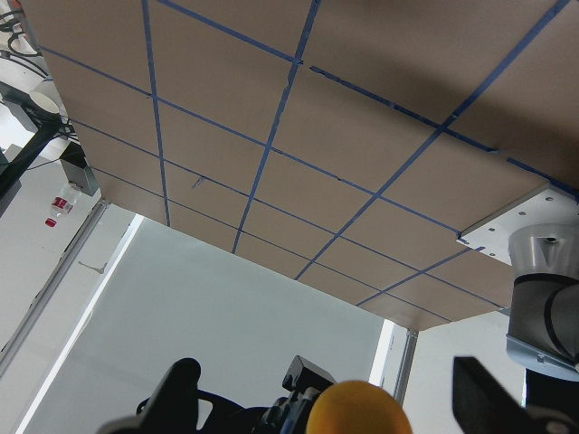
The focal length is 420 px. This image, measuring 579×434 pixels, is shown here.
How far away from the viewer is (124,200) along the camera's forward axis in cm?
138.1

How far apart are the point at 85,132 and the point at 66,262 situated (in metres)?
0.481

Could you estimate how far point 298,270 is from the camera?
139.9cm

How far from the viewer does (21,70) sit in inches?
40.42

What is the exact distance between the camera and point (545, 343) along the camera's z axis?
63.1 cm

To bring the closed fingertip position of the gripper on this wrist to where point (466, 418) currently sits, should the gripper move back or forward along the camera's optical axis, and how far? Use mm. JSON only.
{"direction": "back", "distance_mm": 26}

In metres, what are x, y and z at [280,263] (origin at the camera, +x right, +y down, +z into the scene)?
(-0.035, 0.155, 1.401)

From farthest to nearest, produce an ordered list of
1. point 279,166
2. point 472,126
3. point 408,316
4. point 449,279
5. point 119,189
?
point 408,316 > point 119,189 > point 449,279 > point 279,166 > point 472,126

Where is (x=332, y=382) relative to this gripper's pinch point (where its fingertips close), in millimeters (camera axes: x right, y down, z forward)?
(15, 49, 111)

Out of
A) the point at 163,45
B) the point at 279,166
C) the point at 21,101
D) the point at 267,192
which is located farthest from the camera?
the point at 21,101

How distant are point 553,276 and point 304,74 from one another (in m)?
0.521

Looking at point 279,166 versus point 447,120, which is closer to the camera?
point 447,120

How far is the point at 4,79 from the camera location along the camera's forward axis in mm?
1092

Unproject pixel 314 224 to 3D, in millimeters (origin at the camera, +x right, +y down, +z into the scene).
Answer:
(58, 19, 1068)

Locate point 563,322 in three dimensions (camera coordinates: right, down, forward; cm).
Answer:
(39.3, 15.2, 60.6)

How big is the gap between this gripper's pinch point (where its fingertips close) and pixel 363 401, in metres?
0.019

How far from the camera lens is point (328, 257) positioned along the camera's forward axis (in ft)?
3.987

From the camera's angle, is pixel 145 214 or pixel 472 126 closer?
pixel 472 126

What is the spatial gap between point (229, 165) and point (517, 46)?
2.039 ft

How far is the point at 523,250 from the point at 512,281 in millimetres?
259

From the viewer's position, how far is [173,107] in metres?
0.828

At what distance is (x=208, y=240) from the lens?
1.448 meters

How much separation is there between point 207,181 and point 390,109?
558mm

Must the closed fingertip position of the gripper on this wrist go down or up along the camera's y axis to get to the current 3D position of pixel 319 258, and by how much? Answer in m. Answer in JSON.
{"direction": "down", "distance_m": 0.064}

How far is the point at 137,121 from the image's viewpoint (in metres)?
0.922

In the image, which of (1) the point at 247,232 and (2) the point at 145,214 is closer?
(1) the point at 247,232

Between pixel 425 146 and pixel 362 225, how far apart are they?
0.335 metres
